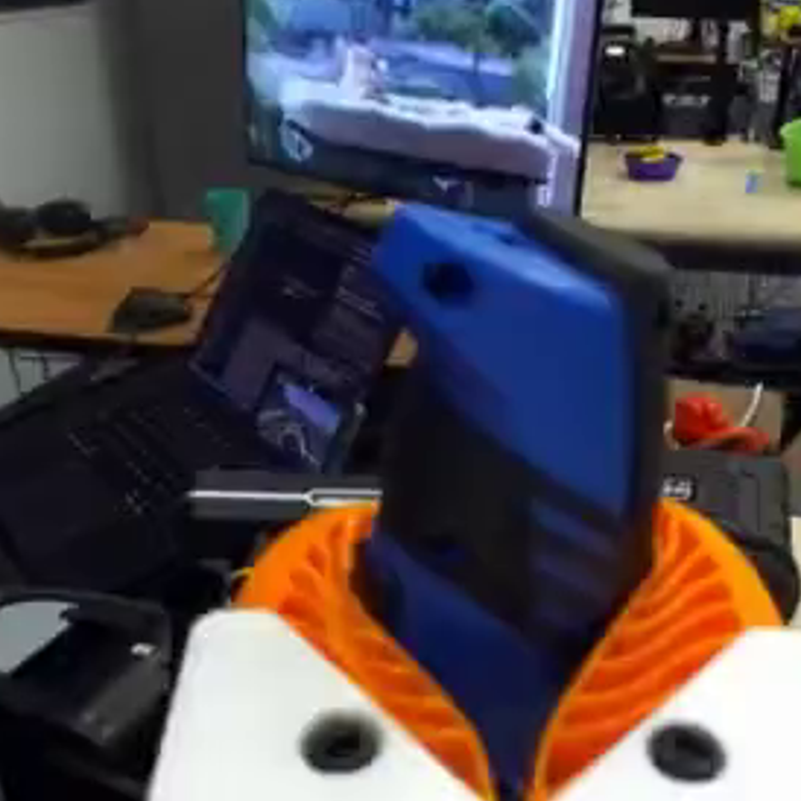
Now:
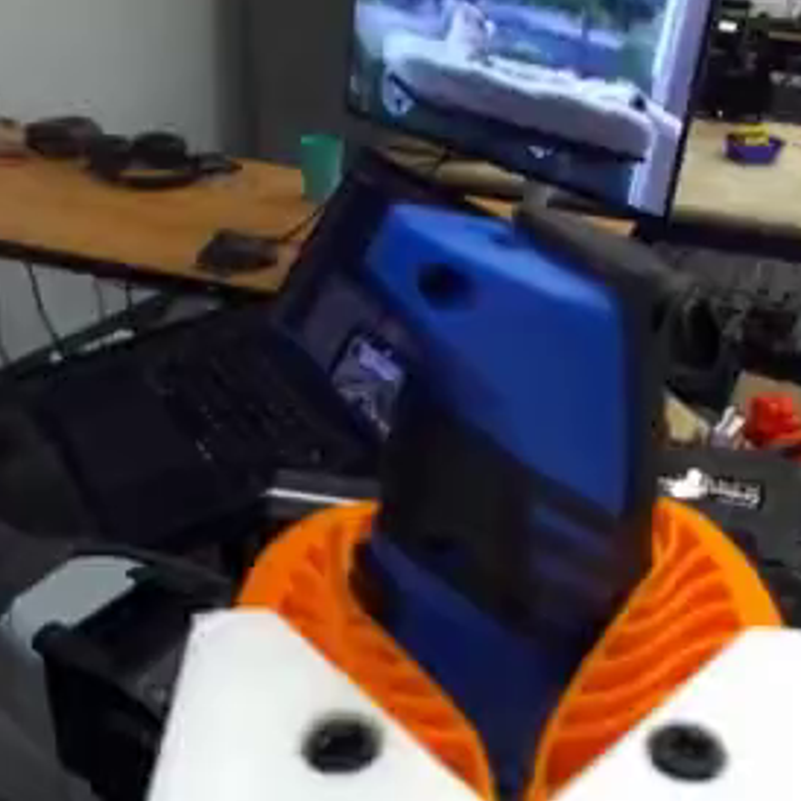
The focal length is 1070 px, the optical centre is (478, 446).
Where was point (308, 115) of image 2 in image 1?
[209, 170]
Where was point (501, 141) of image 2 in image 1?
[405, 177]
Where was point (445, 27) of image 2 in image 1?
[339, 70]
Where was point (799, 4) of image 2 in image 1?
[682, 28]
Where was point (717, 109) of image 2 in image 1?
[613, 132]
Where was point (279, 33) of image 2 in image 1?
[174, 94]
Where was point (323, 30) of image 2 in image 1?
[217, 84]
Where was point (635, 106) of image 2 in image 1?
[532, 130]
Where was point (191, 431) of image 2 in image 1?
[119, 487]
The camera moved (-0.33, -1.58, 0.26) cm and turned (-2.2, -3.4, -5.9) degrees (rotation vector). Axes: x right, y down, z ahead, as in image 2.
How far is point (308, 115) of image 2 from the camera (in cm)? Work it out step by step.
Same point in image 1: (209, 170)
Lens distortion: small
Without the rotation = (209, 170) rotated by (2.2, 3.4, 5.9) degrees = (305, 106)
Shift in y = 106 − 115 = -9 px, too small to triangulate
Estimated depth ≈ 314.6 cm
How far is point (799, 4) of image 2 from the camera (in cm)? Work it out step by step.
Same point in image 1: (682, 28)
Lens distortion: small
Without the rotation = (682, 28) rotated by (2.2, 3.4, 5.9) degrees = (798, 1)
Shift in y = 1 − 4 = -3 px, too small to triangulate
Estimated depth ≈ 486.0 cm
